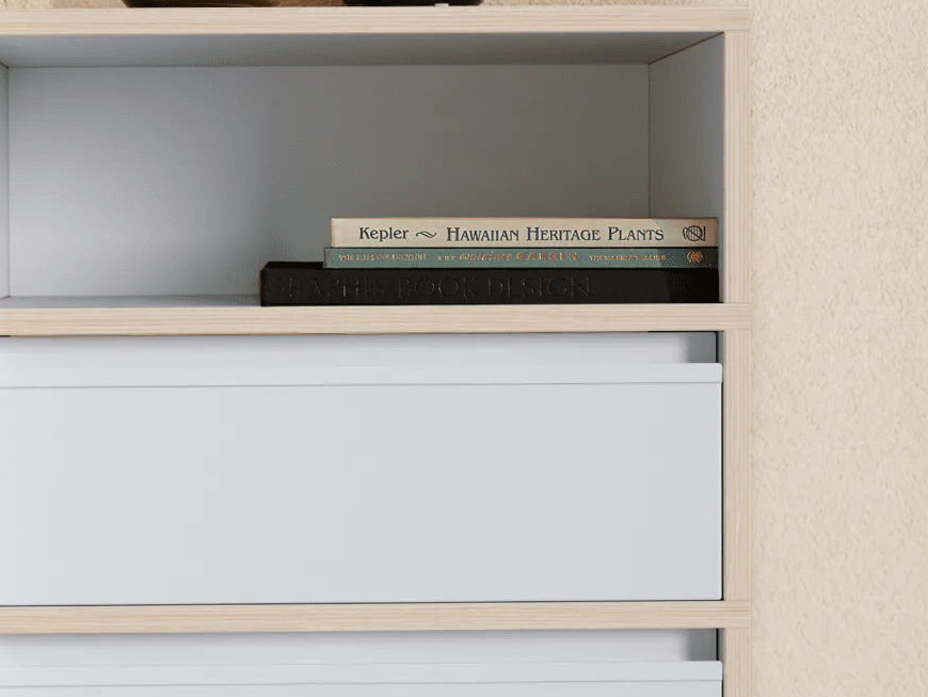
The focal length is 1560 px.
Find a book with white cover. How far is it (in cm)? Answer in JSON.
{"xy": [522, 230], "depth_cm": 100.3}
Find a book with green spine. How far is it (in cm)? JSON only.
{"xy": [517, 257], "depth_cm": 99.8}
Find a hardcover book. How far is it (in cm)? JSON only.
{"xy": [481, 287], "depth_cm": 99.2}
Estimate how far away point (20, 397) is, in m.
0.979
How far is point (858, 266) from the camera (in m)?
1.195
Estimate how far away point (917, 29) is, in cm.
119.4
